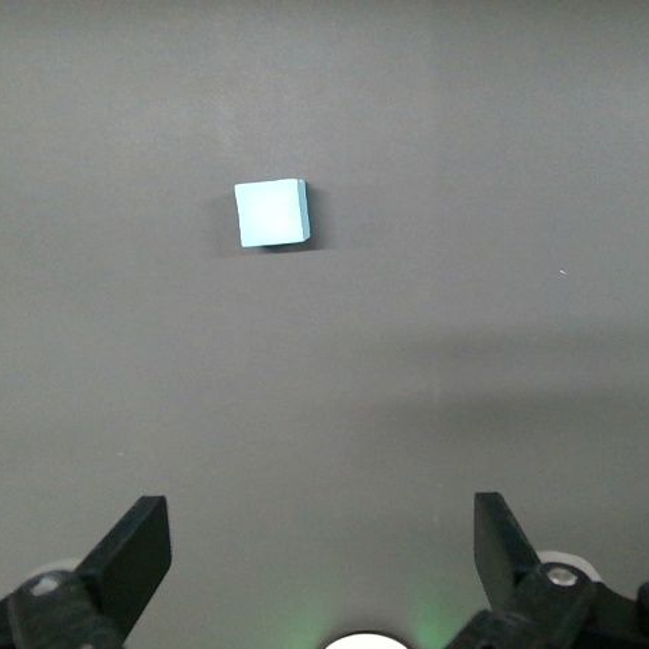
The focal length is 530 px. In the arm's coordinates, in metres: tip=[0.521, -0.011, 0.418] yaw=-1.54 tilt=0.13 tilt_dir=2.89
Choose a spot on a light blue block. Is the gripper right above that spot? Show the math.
Light blue block: at (273, 206)
Spot straight below the gripper: (361, 307)
Offset right in the picture: about -0.080 m
Offset up in the picture: about 0.109 m
Picture right, in the arm's axes = (cos(yaw), sin(yaw)) = (cos(-1.54), sin(-1.54)) = (0.031, -1.000)
Picture up, in the arm's axes = (-sin(yaw), cos(yaw)) = (1.000, 0.031)
Move = offset right * picture right + offset up * picture up = -0.080 * (0.031, -1.000) + 0.109 * (1.000, 0.031) = (0.107, 0.083) m
Goal = tip + move = (0.521, -0.011) + (0.107, 0.083) = (0.628, 0.072) m
Length of the move = sqrt(0.107^2 + 0.083^2) = 0.135 m
Lined up (within 0.02 m)? 0.135 >= 0.02, so no
